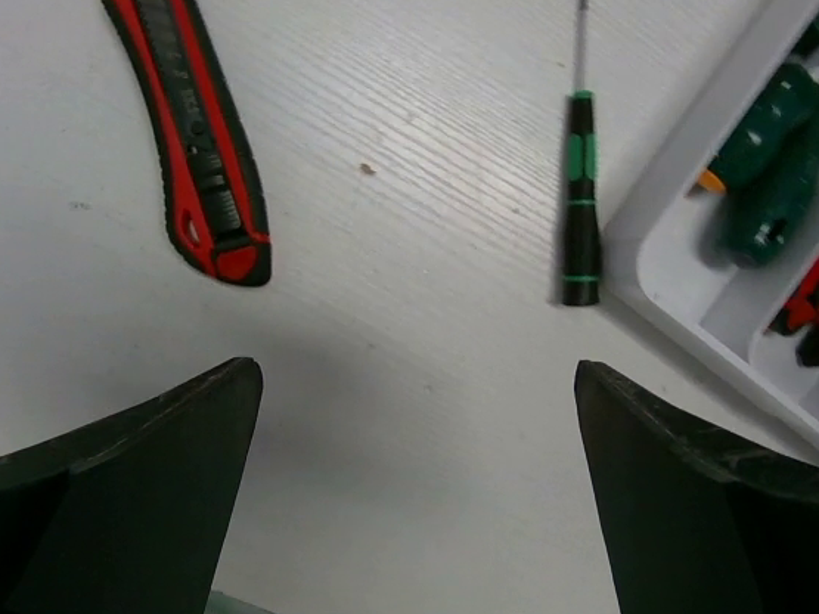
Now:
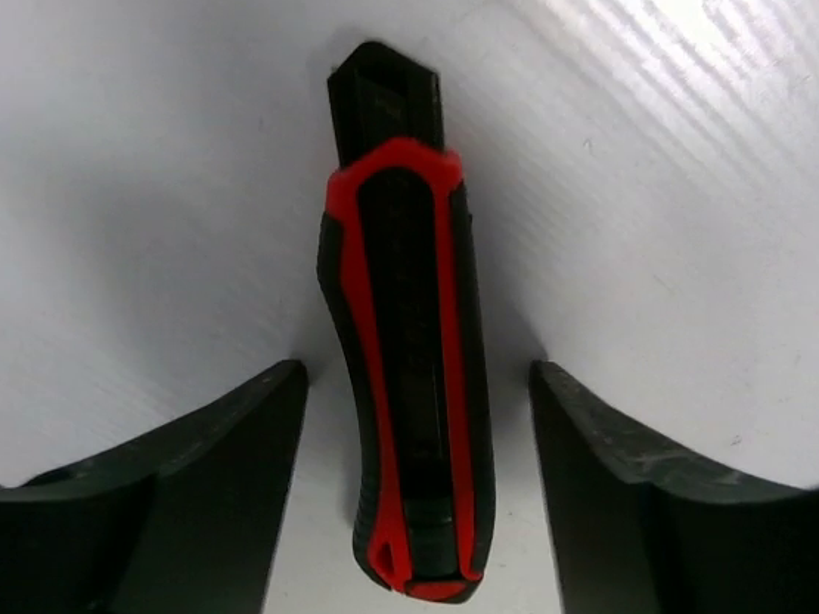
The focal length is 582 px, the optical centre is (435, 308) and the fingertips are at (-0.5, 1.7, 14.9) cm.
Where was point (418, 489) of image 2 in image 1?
[193, 154]
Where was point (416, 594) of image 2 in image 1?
[223, 265]
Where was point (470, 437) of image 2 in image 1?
[227, 128]
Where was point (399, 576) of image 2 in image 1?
[204, 245]
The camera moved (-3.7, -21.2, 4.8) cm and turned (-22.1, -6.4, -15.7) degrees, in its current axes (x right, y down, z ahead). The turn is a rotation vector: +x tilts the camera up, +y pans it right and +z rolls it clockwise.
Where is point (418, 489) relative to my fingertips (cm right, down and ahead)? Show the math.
Match in image 1: (193, 154)
Lens distortion: small
Without the rotation = (193, 154) rotated by (22.1, 6.4, 15.7) degrees = (314, -182)
Shift in y = -182 − 489 = -671 px
Pixels from centre = -182 − 308 = -490 px
Depth = (focal length × move down − pixels from centre × move ahead) ÷ shift = (582 × (-21.2) − (-490) × 4.8) ÷ (-671) = (-12338.4 − (-2352)) ÷ (-671) = -9986.4 ÷ (-671) = 14.9 cm
Right of the camera = (x − centre x) × depth ÷ focal length = (418 − 435) × 14.9 ÷ 582 = -0.4 cm
Down from the camera = (y − centre y) × depth ÷ focal length = (489 − 308) × 14.9 ÷ 582 = 4.6 cm
From the fingertips = (right, down, depth) − fingertips = (-0.4, 4.6, 14.9) − (-0.5, 1.7, 14.9) = (0.1, 2.9, 0.0) cm
Between the fingers? maybe
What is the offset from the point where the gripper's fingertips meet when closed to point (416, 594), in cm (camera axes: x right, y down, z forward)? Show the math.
Match in image 1: (223, 265)
Lens distortion: small
Without the rotation = (223, 265) rotated by (22.1, 6.4, 15.7) degrees = (326, -27)
Shift in y = -27 − 594 = -621 px
Pixels from centre = -27 − 308 = -335 px
Depth = (focal length × move down − pixels from centre × move ahead) ÷ shift = (582 × (-21.2) − (-335) × 4.8) ÷ (-621) = (-12338.4 − (-1608)) ÷ (-621) = -10730.4 ÷ (-621) = 17.3 cm
Right of the camera = (x − centre x) × depth ÷ focal length = (416 − 435) × 17.3 ÷ 582 = -0.6 cm
Down from the camera = (y − centre y) × depth ÷ focal length = (594 − 308) × 17.3 ÷ 582 = 8.5 cm
From the fingertips = (right, down, depth) − fingertips = (-0.6, 8.5, 17.3) − (-0.5, 1.7, 14.9) = (-0.1, 6.8, 2.4) cm
Between the fingers? no
